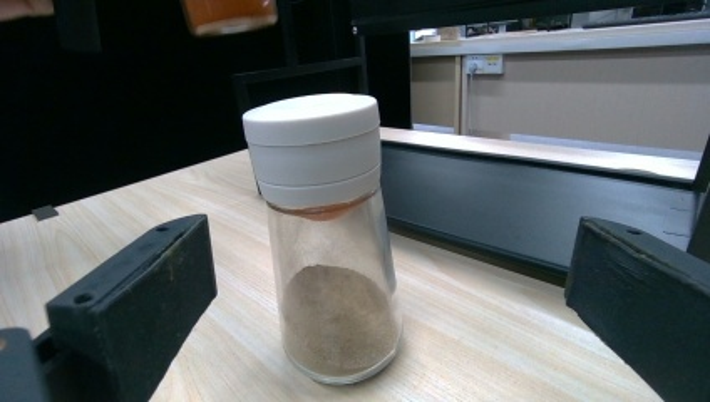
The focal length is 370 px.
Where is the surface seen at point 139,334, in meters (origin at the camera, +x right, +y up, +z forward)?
(-0.038, -0.023, 0.064)

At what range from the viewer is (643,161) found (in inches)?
17.27

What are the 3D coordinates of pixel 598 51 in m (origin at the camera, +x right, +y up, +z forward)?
(0.879, 0.539, 1.299)

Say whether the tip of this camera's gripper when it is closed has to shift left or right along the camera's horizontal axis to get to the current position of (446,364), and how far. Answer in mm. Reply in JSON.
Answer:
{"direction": "right", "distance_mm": 42}

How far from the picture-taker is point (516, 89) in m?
1.52

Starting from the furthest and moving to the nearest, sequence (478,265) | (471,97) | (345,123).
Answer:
(471,97) > (478,265) > (345,123)

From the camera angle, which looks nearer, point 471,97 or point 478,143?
point 478,143

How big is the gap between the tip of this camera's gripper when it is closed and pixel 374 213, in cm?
6.0

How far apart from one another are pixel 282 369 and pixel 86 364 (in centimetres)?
16.4

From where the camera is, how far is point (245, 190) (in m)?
0.46

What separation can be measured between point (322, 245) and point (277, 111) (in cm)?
6.3

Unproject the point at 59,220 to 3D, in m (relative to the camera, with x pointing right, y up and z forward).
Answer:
(-0.352, -0.023, 0.432)

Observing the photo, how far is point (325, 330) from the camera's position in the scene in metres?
0.18

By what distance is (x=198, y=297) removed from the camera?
8.5 cm

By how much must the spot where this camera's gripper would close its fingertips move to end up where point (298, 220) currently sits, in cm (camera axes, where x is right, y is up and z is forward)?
(-3.4, -0.2, 5.1)

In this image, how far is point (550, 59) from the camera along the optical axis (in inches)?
55.16

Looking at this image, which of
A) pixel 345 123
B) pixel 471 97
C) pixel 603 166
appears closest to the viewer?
pixel 345 123

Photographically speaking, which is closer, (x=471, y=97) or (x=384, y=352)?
(x=384, y=352)

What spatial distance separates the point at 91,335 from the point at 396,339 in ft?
0.56

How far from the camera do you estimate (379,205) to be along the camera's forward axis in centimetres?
17.6

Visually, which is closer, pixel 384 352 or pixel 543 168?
pixel 384 352

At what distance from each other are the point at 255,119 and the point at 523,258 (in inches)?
8.91

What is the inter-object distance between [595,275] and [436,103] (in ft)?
5.87

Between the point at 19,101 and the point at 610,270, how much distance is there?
120.5 cm

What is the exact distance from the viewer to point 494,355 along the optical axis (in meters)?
0.20

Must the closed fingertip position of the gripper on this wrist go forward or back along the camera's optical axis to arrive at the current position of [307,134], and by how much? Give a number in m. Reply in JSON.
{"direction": "forward", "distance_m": 0.032}

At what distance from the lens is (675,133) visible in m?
1.26
